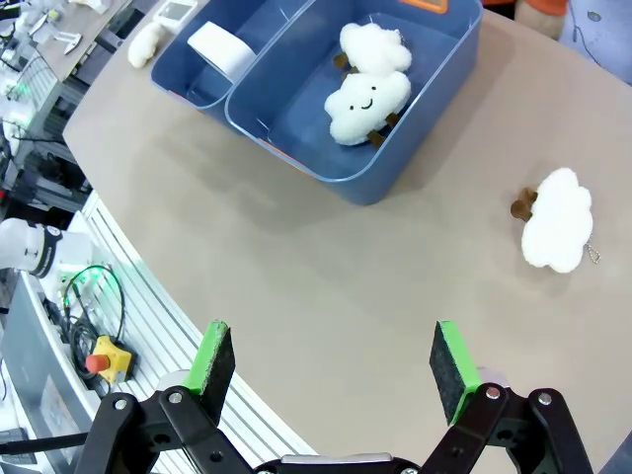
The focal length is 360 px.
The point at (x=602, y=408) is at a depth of 0.26 m.
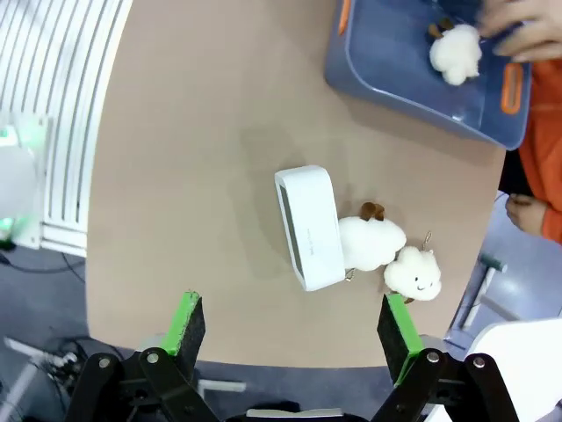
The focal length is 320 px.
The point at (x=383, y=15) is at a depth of 0.34 m.
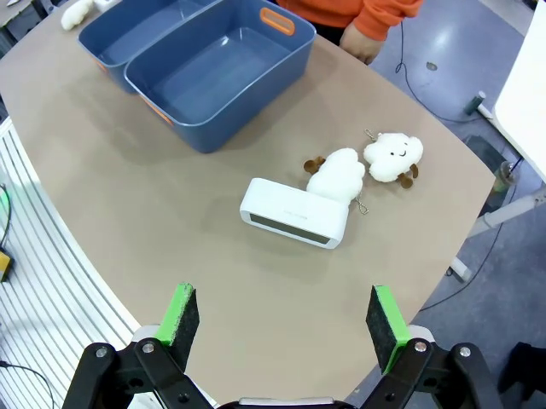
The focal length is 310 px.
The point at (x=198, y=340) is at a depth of 0.40 m.
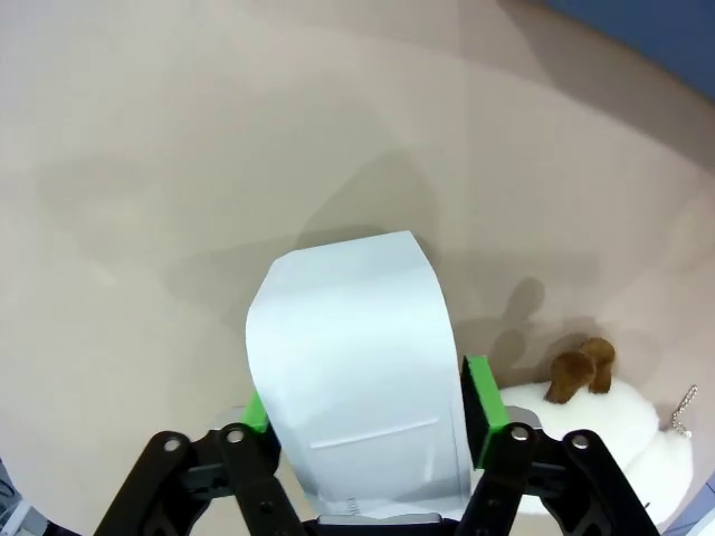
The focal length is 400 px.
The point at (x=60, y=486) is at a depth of 0.21 m.
